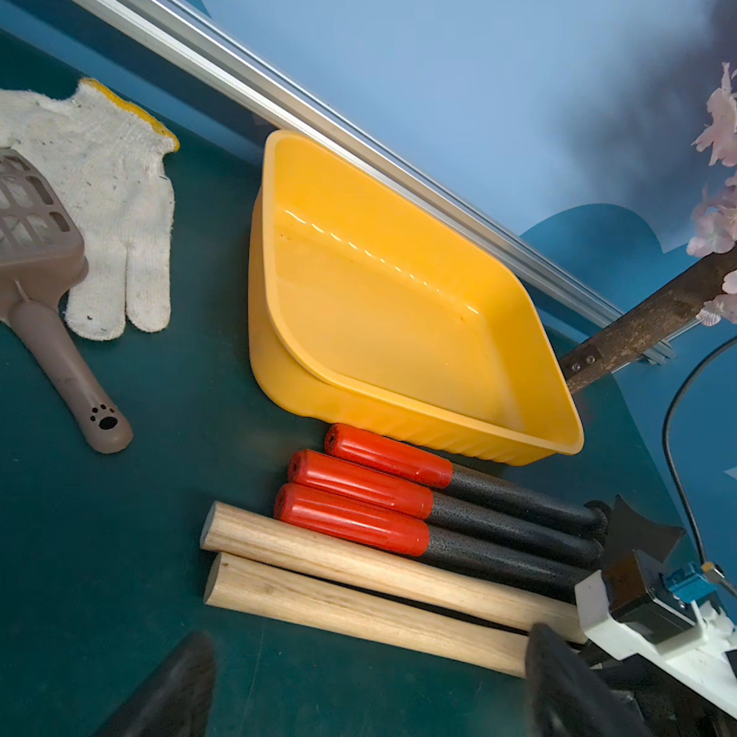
How far is the handle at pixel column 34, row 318 from the fingertips along the camera's axes (x right, y down, z forward)? Express x, y, z in cm as the signed offset from the fingertips to it. (-17.5, -9.1, 12.0)
hey, could you tell me where the white glove is compared to the gripper's fingertips? i'd like x, y, z in cm, with the camera's axes being x right, y down, z forward. (-19.3, -22.1, 19.7)
